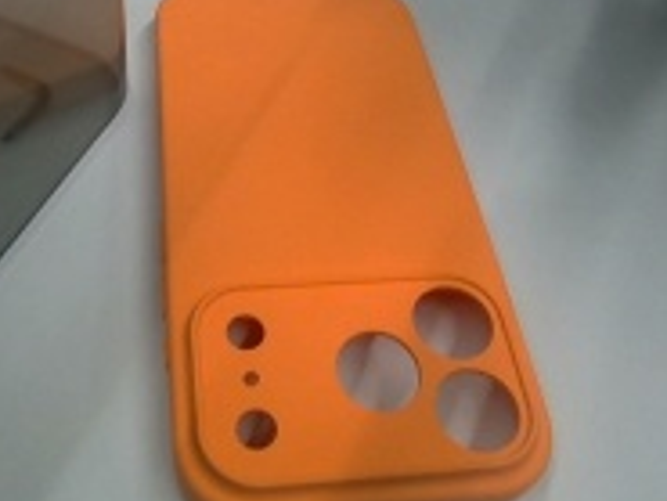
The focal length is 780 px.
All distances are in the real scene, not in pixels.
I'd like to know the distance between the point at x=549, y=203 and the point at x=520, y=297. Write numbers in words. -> three centimetres
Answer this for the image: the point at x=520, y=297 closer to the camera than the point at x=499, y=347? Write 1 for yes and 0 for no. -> 0
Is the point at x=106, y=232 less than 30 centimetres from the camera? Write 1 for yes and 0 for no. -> 1
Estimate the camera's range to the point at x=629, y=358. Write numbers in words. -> nineteen centimetres
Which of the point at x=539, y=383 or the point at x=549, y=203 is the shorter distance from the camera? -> the point at x=539, y=383
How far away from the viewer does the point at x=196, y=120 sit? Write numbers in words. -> nineteen centimetres
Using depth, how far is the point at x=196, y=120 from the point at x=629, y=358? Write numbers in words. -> eleven centimetres
